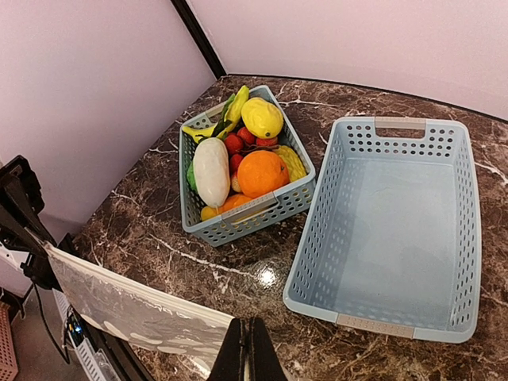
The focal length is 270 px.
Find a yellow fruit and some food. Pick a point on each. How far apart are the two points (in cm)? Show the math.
Yellow fruit: pixel (262, 117), depth ≈ 42.5 cm
Food: pixel (263, 172), depth ≈ 37.0 cm
Difference across the image ≈ 9.3 cm
Depth difference = 42.5 - 37.0 = 5.5 cm
Distance = sqrt(difference across the image^2 + depth difference^2) = sqrt(9.3^2 + 5.5^2) = 10.8 cm
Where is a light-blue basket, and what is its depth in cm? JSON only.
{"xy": [386, 263], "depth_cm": 32.1}
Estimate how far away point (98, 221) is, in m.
0.65
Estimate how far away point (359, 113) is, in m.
0.51
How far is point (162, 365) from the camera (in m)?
0.35
